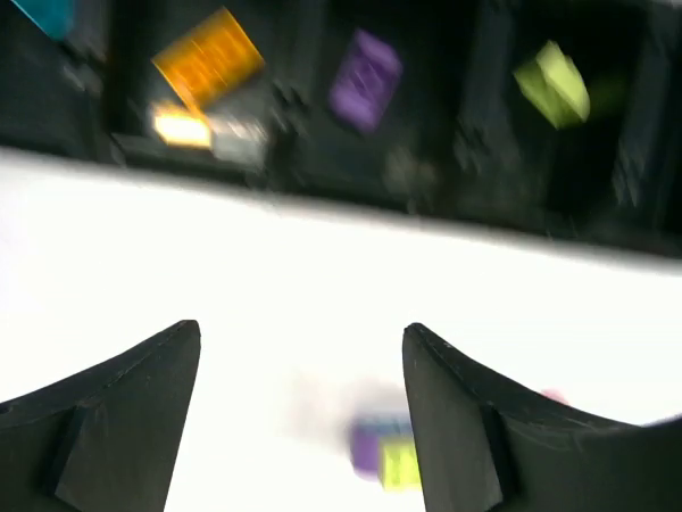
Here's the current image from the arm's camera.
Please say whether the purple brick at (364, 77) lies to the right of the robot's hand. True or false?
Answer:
True
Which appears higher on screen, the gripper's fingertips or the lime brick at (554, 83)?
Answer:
In the picture, the lime brick at (554, 83) appears higher than the gripper's fingertips.
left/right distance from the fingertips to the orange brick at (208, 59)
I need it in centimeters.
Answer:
7.2 cm to the left, roughly.
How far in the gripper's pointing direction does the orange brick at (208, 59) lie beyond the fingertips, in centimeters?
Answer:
Roughly 24.3 cm.
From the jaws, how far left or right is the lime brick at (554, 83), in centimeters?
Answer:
For the lime brick at (554, 83): 19.0 cm to the right.
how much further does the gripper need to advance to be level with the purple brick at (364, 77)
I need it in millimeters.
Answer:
It's 241 mm.
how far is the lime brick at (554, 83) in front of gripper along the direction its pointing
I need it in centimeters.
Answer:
Roughly 25.2 cm.
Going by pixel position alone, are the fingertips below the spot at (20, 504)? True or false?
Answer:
False.
